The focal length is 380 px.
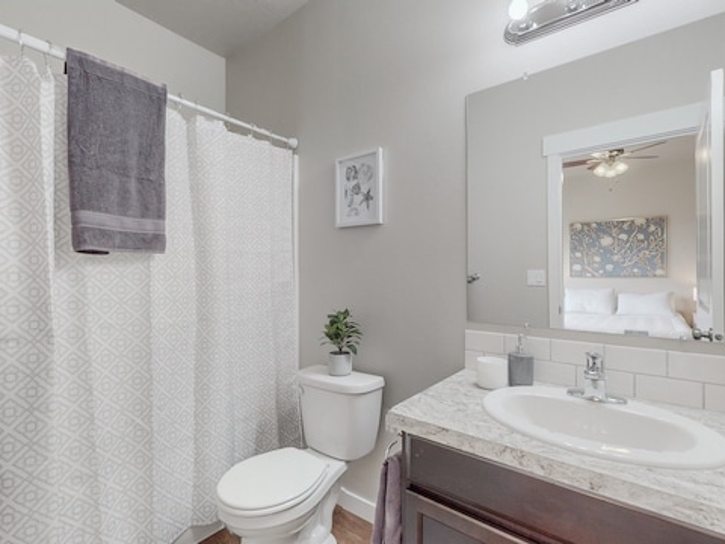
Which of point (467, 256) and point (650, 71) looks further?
point (467, 256)

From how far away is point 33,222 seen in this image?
3.86 feet

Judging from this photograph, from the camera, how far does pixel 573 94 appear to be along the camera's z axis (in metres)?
1.25

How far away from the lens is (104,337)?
135 centimetres

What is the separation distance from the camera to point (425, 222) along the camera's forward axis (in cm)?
160

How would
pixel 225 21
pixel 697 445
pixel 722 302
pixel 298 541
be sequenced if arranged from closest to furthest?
pixel 697 445 → pixel 722 302 → pixel 298 541 → pixel 225 21

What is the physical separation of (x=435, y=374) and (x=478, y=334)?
0.26 metres

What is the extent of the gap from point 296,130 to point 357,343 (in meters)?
1.19

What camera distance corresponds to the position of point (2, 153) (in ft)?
3.70

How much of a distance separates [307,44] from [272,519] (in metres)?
2.14

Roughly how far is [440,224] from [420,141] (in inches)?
14.3

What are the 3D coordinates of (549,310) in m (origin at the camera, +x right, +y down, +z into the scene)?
(0.63, 0.13, 1.30)

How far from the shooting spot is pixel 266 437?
190cm

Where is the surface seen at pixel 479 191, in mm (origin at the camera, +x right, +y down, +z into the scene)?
(434, -300, 1433)

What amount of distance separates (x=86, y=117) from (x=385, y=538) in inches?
61.8

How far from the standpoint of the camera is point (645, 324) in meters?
1.15

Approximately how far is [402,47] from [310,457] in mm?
1748

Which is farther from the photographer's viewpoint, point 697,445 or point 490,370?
point 490,370

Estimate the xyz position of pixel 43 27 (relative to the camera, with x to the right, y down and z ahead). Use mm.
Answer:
(-1413, -1080, 1679)

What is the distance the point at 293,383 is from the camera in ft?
6.70

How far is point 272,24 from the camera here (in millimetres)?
2162

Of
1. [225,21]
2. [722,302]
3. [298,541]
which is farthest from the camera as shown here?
[225,21]
